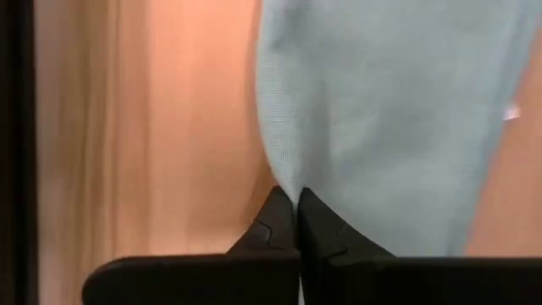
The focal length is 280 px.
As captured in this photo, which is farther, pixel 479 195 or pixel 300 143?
pixel 479 195

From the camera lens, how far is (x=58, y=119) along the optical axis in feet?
0.313

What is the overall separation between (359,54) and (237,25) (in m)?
0.049

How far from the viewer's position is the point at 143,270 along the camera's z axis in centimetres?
3.5

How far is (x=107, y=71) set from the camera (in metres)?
0.097

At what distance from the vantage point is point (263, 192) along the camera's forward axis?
11.3 cm

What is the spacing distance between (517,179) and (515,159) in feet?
0.035

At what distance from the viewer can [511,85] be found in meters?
0.126

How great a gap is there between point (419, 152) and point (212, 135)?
0.092 meters

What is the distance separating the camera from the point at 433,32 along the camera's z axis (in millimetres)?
114

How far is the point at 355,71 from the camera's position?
111mm

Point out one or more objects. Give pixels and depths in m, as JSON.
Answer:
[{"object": "cloth", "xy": [292, 181], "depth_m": 0.106}]

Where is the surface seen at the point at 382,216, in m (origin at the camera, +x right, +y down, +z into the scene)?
(0.050, 0.028, 0.124)

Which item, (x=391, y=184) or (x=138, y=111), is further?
(x=391, y=184)

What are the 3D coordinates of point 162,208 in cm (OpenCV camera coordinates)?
(-4.3, 2.1, 10.6)

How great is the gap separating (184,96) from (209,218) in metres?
0.049

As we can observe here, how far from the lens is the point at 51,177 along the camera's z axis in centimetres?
9.7
